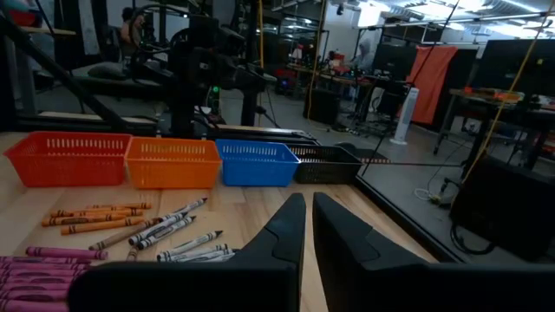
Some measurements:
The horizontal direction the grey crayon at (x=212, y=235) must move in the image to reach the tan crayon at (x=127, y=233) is left.
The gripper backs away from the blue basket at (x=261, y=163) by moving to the right.
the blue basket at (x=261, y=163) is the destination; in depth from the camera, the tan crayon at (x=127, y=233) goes farther
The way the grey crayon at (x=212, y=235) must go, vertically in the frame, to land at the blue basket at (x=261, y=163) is up.
